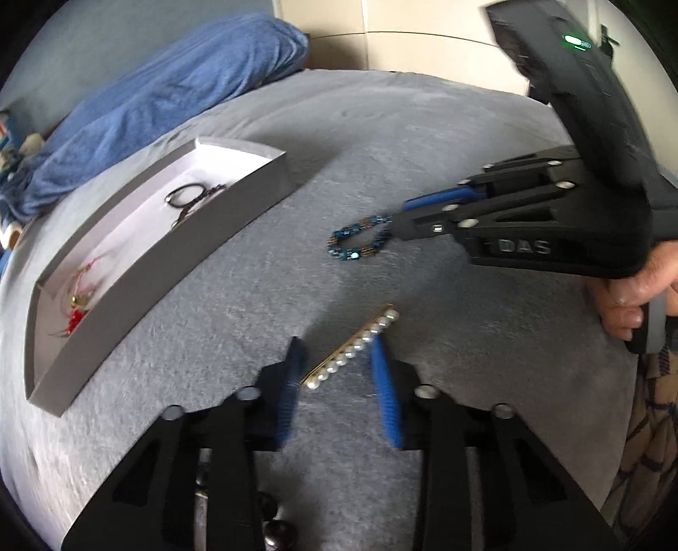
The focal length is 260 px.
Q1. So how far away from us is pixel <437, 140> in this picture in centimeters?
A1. 25.7

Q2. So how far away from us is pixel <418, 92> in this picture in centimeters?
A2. 41.6

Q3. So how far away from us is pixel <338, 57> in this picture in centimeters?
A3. 119.1

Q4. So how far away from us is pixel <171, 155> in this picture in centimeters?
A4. 25.0

